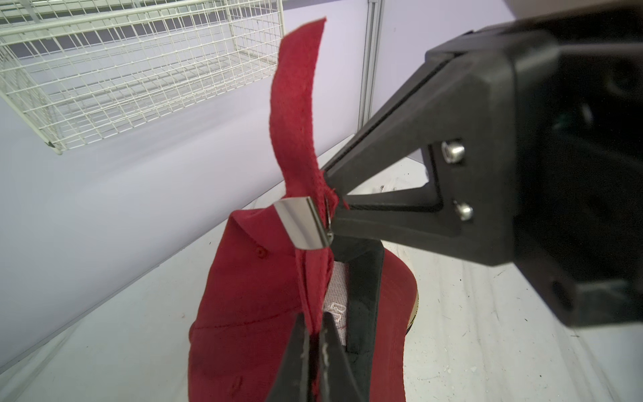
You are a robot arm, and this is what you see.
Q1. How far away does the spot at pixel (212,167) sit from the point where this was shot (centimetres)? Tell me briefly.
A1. The spot at pixel (212,167) appears at a camera distance of 49.3 cm.

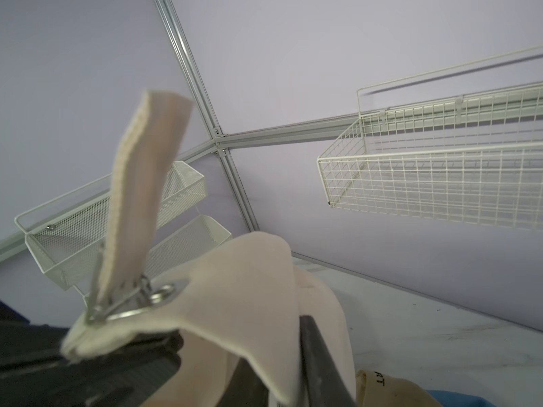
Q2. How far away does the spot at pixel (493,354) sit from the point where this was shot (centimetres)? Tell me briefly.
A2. The spot at pixel (493,354) appears at a camera distance of 37.8 cm.

